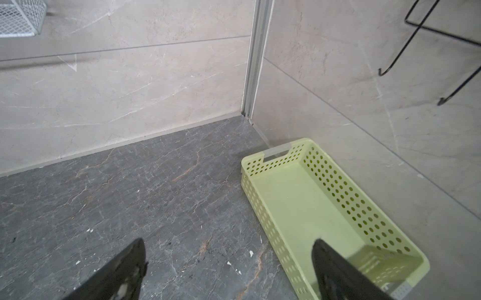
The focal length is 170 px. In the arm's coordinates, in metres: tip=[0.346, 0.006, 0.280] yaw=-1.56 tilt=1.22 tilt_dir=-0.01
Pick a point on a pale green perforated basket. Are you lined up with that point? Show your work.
Pale green perforated basket: at (309, 203)
Spot straight below the gripper: (219, 294)
Offset right in the image ≈ 0.213 m
Offset up in the image ≈ 0.160 m
Image right, in the arm's axes = (cos(yaw), sin(yaw)) = (cos(-1.56), sin(-1.56)) = (0.011, -1.000)
Image up, in the arm's axes = (-sin(yaw), cos(yaw)) = (1.000, 0.011)
Move = offset right × image right + offset up × image up = 0.213 × (0.011, -1.000) + 0.160 × (1.000, 0.011) = (0.162, -0.211) m
Goal = tip + move = (0.346, 0.006) + (0.162, -0.211) = (0.508, -0.205) m
Distance to move = √(0.162² + (-0.211)²) = 0.266 m
Lined up (within 0.02 m)? 0.266 ≥ 0.02, so no
